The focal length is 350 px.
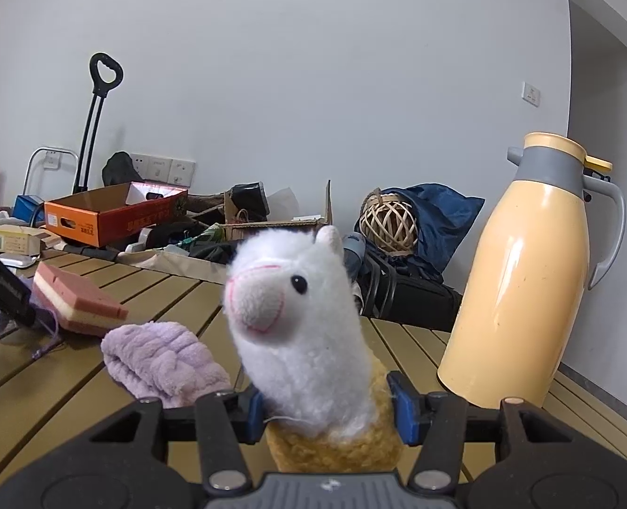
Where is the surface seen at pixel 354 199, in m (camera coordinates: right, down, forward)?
(0.136, -0.186, 1.150)

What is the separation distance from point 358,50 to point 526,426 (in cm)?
128.7

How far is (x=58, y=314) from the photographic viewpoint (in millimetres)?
248

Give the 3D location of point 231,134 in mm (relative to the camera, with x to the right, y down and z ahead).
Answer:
(-279, -412, 1113)

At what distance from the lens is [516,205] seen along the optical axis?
32.3cm

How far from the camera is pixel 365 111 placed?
1.12m

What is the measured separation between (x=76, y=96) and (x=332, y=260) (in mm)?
1477

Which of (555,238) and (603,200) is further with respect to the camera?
(603,200)

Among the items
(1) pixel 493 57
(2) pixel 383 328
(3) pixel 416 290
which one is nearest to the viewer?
(2) pixel 383 328

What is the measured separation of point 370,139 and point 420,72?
1.123 feet

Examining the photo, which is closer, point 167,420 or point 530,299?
point 167,420

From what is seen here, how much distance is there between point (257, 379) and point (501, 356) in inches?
11.60

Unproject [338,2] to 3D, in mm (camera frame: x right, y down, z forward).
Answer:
(76, -954, 1050)

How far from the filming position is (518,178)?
0.34 metres

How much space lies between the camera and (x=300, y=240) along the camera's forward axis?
0.368 ft

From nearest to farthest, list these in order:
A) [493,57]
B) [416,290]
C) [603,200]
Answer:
1. [416,290]
2. [493,57]
3. [603,200]

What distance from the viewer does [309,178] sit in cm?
113.8

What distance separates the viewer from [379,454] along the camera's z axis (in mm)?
104

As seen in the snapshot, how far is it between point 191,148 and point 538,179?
107.4 cm

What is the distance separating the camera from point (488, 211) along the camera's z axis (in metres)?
1.18

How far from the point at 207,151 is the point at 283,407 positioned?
1.15 m

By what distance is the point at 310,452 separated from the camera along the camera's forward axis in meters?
0.10
